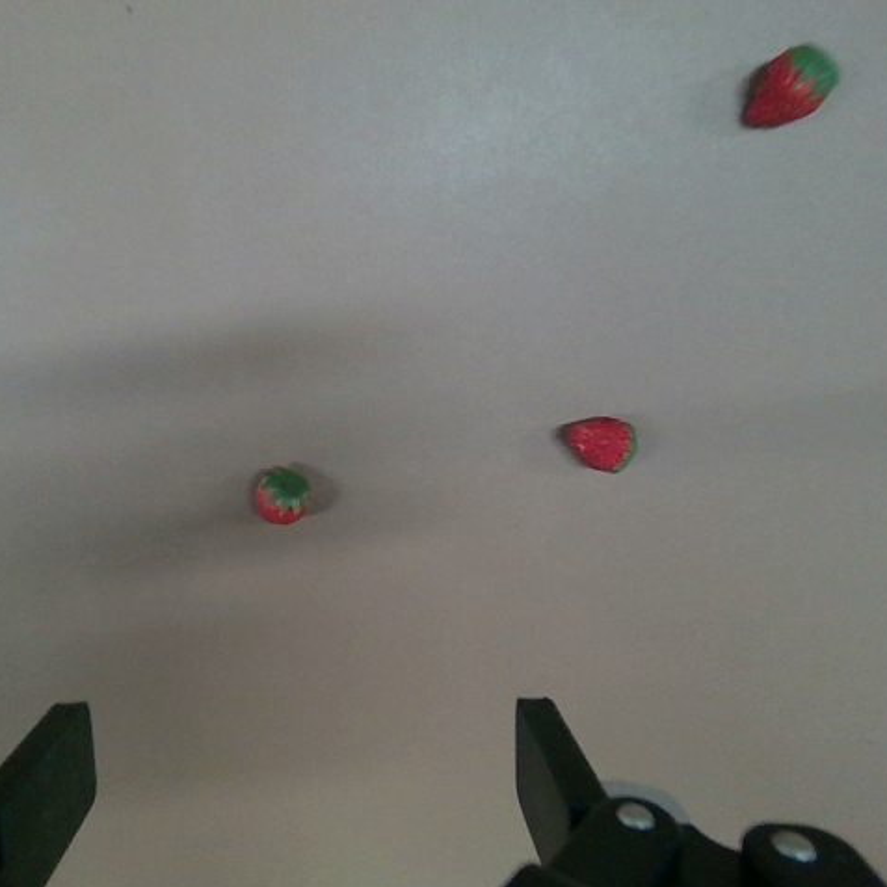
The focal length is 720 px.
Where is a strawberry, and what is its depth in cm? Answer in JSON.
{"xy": [791, 84], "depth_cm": 33.4}
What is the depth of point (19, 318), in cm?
40.2
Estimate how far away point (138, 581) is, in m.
0.45
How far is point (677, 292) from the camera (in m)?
0.39
